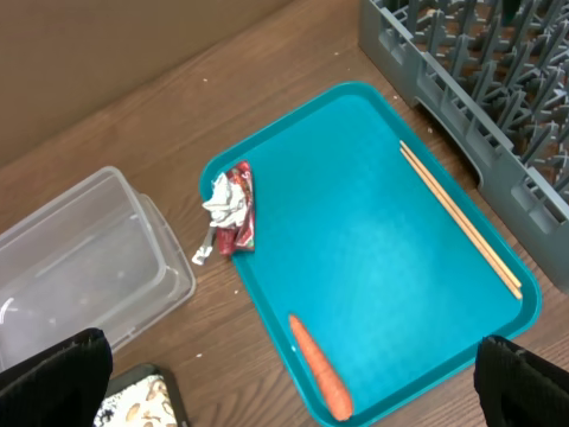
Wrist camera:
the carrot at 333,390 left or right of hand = right
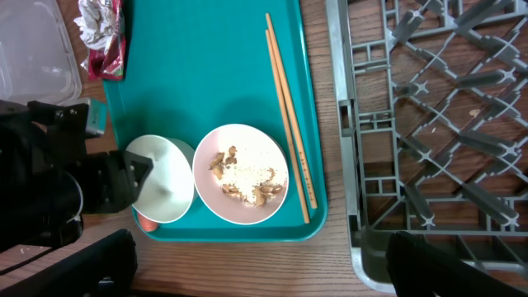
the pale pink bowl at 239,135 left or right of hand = left
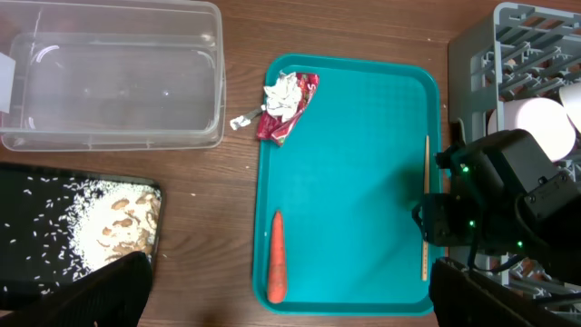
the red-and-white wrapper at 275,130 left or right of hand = left
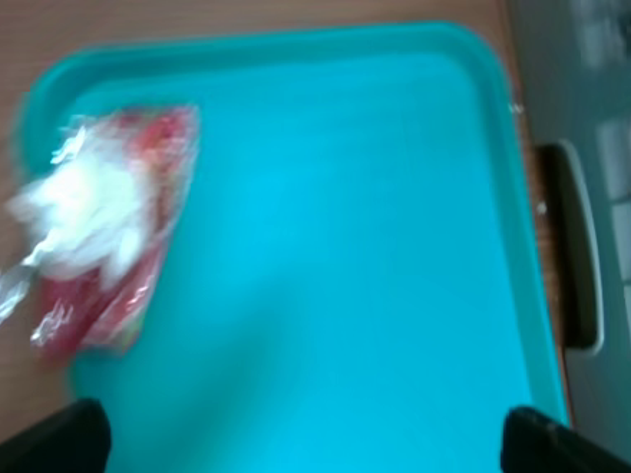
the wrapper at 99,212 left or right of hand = left
